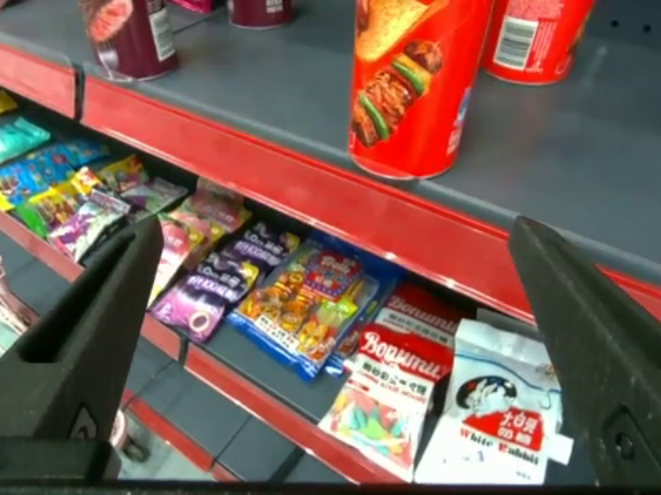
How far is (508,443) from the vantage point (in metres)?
0.544

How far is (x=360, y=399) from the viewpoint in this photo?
1.917 ft

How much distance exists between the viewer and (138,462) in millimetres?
1027

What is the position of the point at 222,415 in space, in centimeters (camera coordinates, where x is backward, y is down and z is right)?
(-100.4, 38.3, -24.5)

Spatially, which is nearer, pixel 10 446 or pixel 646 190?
pixel 10 446

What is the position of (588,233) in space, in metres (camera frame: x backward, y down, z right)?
(-0.235, -0.007, 0.129)

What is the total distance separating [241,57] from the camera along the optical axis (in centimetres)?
38.8

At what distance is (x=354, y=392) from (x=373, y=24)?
480 millimetres

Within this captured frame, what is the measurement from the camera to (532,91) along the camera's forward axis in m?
0.351

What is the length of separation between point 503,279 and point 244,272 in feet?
1.826

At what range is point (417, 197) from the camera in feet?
0.824

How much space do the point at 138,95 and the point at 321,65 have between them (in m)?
0.150

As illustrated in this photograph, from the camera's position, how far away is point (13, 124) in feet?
3.533

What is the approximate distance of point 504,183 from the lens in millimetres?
264

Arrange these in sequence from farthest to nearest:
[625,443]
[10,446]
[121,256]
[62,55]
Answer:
[62,55] > [121,256] > [625,443] > [10,446]

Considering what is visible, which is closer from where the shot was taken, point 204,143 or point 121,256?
point 121,256

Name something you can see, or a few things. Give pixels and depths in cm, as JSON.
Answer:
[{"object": "red can", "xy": [417, 83], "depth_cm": 21.4}]

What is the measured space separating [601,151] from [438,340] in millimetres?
407
